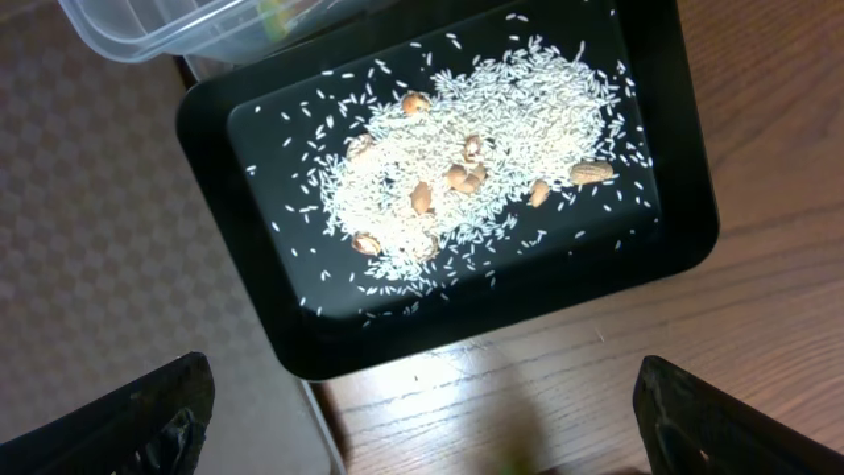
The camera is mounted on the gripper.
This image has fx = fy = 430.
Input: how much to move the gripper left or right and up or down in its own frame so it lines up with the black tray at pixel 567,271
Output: Move the gripper 9.9 centimetres to the right and 6.9 centimetres down.
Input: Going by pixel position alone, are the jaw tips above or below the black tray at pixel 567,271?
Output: The jaw tips appear below the black tray at pixel 567,271 in the picture.
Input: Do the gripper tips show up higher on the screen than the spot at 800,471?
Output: Yes.
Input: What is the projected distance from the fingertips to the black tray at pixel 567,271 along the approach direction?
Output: Still 17.9 centimetres.
